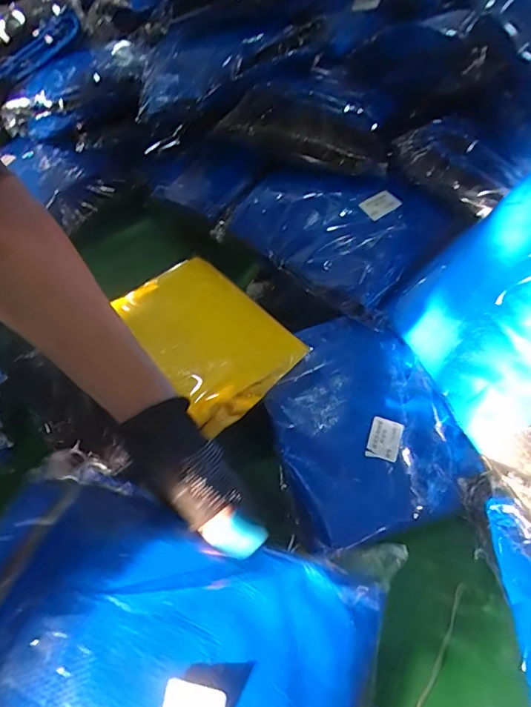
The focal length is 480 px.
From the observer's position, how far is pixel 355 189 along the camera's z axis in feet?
1.76

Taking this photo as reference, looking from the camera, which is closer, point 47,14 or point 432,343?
point 432,343

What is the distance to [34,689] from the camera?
25.9 centimetres

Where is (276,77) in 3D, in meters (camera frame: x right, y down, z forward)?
(0.013, -0.323, 0.560)

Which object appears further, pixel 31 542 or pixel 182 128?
pixel 182 128

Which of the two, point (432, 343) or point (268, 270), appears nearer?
point (432, 343)

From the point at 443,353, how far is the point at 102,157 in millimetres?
626

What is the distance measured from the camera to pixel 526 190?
1.515ft

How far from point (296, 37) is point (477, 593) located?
59.7cm

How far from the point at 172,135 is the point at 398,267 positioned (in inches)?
15.93

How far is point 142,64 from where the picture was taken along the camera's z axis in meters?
0.69

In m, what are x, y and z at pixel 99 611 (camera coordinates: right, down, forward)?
(-0.095, 0.148, 0.275)

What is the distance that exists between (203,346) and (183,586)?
0.26 metres

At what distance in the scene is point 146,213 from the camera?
773 mm

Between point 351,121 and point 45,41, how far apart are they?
55.9cm

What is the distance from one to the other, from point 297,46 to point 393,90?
0.559ft

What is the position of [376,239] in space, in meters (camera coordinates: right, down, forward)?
(0.123, -0.126, 0.531)

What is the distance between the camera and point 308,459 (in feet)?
1.57

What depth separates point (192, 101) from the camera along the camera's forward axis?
597 mm

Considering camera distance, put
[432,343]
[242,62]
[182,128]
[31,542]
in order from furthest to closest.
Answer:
[182,128]
[242,62]
[432,343]
[31,542]

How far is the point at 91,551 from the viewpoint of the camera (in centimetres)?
29.6

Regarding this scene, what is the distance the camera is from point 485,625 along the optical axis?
0.42 metres

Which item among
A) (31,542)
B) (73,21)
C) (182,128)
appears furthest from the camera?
(73,21)
